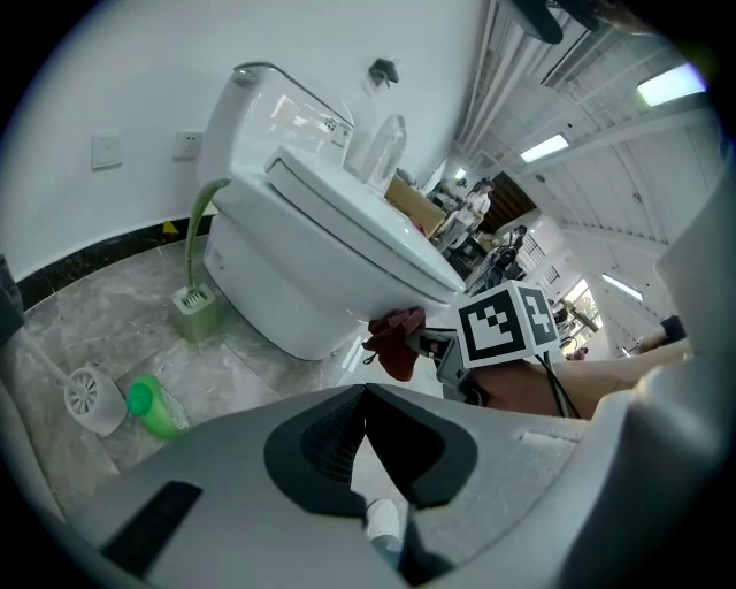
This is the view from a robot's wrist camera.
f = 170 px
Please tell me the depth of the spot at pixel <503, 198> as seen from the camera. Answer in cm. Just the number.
365.0

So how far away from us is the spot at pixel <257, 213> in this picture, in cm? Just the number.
24.3

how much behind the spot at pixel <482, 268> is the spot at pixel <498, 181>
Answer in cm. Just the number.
46.7

